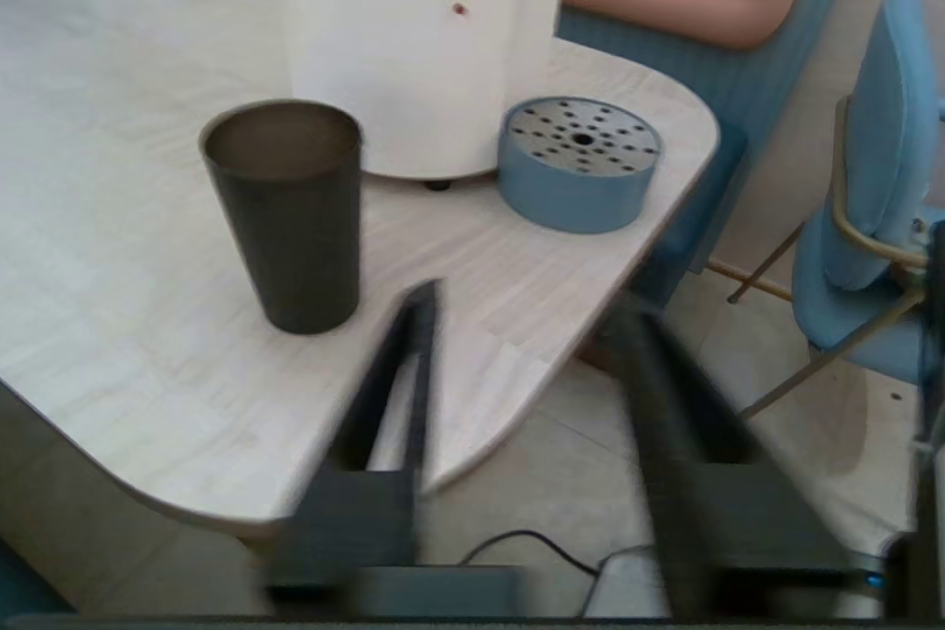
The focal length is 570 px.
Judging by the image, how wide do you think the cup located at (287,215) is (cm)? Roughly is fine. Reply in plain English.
From the image, the width of the cup located at (287,215) is estimated at 7cm.
